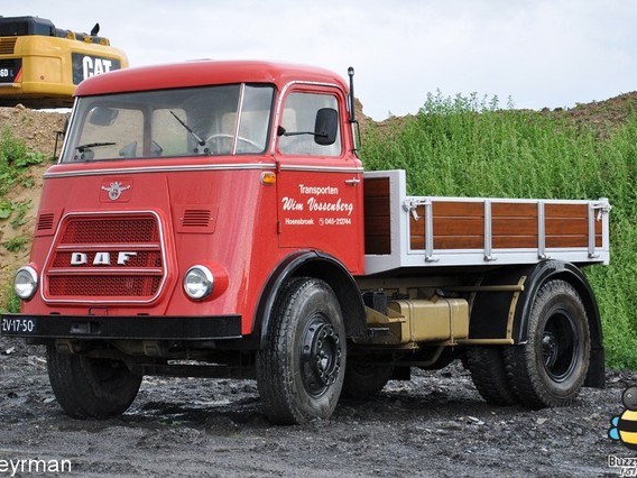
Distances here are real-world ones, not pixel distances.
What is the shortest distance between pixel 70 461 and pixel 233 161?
264 cm

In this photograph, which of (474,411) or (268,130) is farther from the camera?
(474,411)

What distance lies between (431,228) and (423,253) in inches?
8.9

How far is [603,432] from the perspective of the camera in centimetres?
993

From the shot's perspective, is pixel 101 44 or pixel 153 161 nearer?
pixel 153 161

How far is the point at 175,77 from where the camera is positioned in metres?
10.0

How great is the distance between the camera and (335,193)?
10243 millimetres

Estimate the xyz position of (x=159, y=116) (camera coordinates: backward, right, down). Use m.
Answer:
(-10.04, -1.27, -0.99)

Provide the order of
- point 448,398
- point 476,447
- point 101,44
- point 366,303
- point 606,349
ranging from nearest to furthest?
point 476,447 < point 366,303 < point 448,398 < point 606,349 < point 101,44

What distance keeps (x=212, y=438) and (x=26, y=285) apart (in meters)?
2.04

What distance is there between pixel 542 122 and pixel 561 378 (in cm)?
1362

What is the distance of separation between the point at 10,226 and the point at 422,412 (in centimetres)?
1358

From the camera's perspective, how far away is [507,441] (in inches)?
369

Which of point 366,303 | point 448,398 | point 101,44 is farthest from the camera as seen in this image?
point 101,44

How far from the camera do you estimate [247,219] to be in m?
9.29

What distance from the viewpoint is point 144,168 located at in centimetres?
966

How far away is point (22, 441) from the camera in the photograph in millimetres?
9057

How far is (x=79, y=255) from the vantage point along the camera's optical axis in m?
9.70

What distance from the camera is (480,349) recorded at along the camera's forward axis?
38.5ft

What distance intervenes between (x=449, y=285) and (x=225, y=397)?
2.50 meters

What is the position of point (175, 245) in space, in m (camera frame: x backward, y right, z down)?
(-9.35, -1.07, 0.05)

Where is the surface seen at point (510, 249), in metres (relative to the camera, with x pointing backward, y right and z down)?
(-11.71, 1.80, 0.10)

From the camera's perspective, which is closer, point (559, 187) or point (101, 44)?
point (559, 187)
